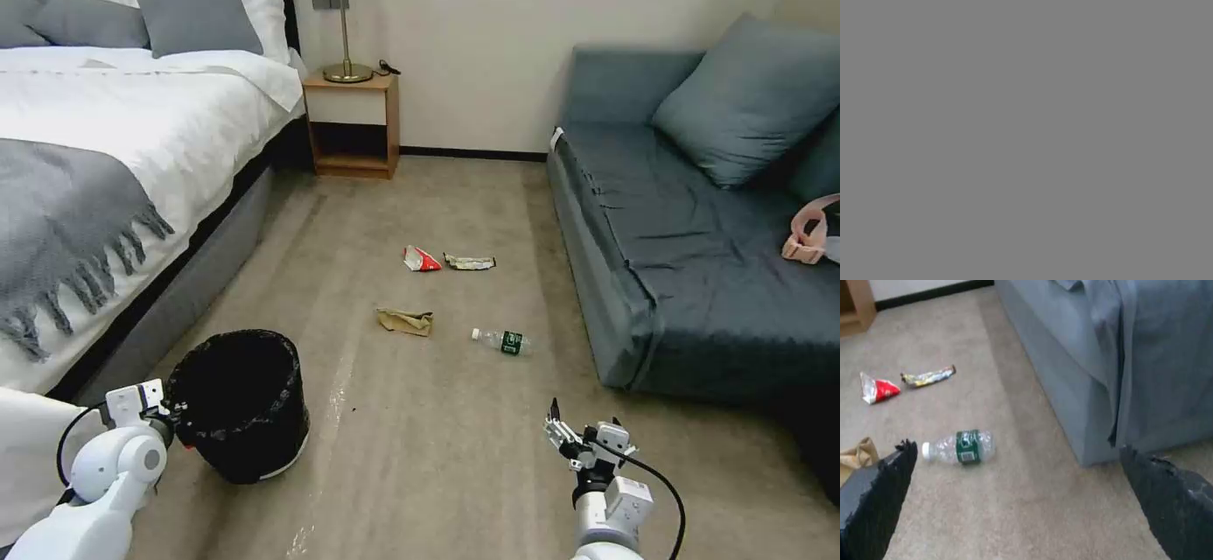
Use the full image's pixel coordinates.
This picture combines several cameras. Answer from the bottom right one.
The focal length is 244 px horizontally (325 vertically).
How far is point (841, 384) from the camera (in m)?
0.996
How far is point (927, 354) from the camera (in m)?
1.075
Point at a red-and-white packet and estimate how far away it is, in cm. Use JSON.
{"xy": [877, 387], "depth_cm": 84.5}
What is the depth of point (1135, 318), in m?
0.338
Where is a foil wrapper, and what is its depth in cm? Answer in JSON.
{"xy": [928, 376], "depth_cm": 91.6}
